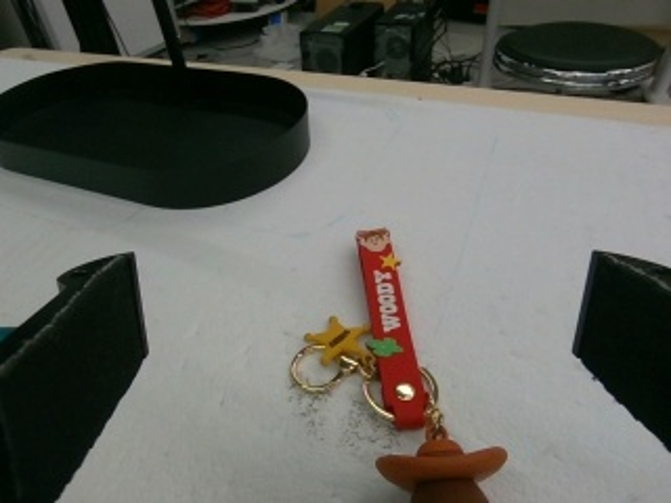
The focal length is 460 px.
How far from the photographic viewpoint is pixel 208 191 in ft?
0.93

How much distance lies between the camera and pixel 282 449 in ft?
0.56

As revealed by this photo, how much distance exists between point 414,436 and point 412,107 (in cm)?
28.3

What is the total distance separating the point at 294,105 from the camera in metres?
0.36

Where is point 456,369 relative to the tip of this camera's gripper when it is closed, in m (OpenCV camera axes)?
(0.048, 0.043, 0.080)

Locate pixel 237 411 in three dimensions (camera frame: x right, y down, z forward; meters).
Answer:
(-0.039, 0.065, 0.182)

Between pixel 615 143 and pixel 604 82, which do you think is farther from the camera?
pixel 604 82

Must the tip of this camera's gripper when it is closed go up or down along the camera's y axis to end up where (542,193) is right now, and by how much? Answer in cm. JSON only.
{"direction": "up", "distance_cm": 4.1}

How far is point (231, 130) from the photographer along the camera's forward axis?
1.195 feet

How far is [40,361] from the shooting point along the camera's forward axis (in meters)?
0.06

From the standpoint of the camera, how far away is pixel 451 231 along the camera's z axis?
260 millimetres

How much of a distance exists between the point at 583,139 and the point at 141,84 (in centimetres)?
38.3

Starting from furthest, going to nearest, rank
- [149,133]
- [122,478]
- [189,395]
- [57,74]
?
1. [57,74]
2. [149,133]
3. [189,395]
4. [122,478]

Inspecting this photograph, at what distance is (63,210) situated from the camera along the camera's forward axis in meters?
0.30

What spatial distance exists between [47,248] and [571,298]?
0.954 ft

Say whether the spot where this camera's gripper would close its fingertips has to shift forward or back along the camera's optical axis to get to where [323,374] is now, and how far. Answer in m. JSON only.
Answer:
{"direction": "forward", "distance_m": 0.081}

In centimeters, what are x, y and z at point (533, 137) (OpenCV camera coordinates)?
(14.1, -8.2, 33.3)

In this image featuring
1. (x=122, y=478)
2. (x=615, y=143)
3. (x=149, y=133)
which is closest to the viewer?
(x=122, y=478)

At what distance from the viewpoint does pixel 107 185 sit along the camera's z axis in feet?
0.98

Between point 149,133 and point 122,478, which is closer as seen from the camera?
point 122,478

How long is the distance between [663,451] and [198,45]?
115.82 inches

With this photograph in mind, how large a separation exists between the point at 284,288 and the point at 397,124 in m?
0.19

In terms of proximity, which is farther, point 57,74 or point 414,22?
point 414,22

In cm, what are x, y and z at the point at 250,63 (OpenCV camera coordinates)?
(-44.2, -97.3, 233.4)

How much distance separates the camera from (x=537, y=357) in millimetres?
195

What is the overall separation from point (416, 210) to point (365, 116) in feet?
0.44

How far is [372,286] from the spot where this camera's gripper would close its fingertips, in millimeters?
104
